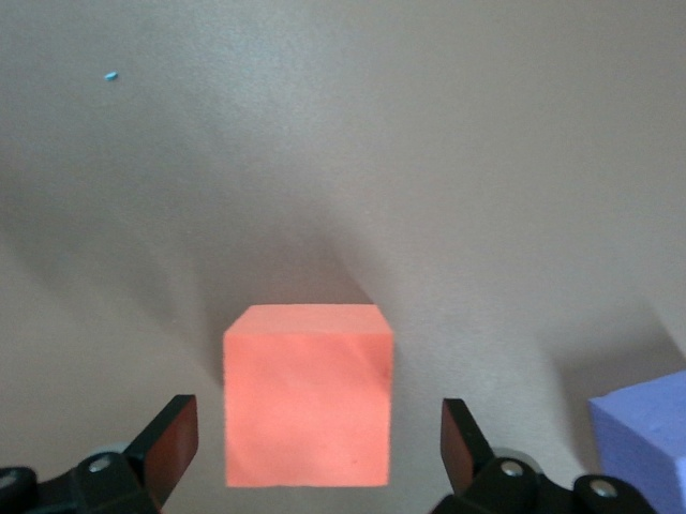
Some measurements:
Query: If the orange block located at (309, 394) and the purple cube located at (643, 440) were accidentally swapped, on which side of the purple cube located at (643, 440) would the orange block located at (309, 394) then be, left or right?
Result: right
Query: If a conveyor moved the purple cube located at (643, 440) sideways until it reached the gripper, would it carry the purple cube located at (643, 440) left or right in the camera image?
Result: left
